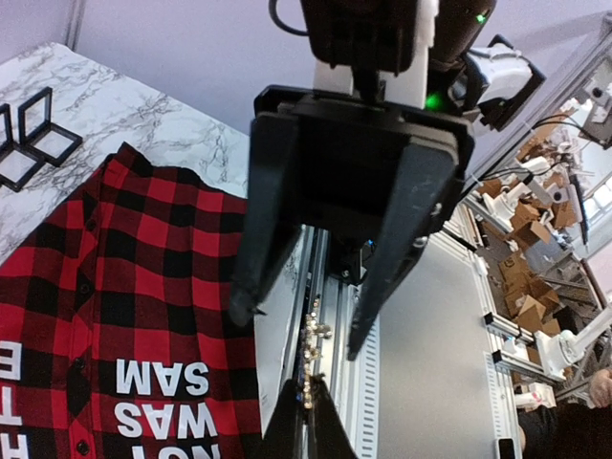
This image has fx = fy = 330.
What is the distance between the camera and the surface at (119, 135), in inches? Roughly is fine. Say it as you would aloud. -> Eighteen inches.
Work out whether the surface at (515, 227) or the surface at (178, 328) is the more distant one. -> The surface at (515, 227).
Please compute the straight-line distance between the surface at (515, 227) and the surface at (119, 135). Measure in inches. Roughly is fine. Say it as you would aloud. -> One hundred sixty-three inches.
Work out how far the surface at (508, 222) is from the camera's viewpoint. Measure in inches. Roughly is fine. Say it as you would aloud. -> Forty-eight inches.
Distance from camera to the surface at (463, 389): does it exceed 10 inches? (Y/N) -> Y.
What depth does the camera see the surface at (129, 229) at, in inches? Roughly is fine. Say it as you would aloud. -> Fourteen inches.
Checking: how far is the surface at (330, 280) from my camera right now, in inches? Roughly is fine. Say it as you would aloud. -> Twenty-one inches.
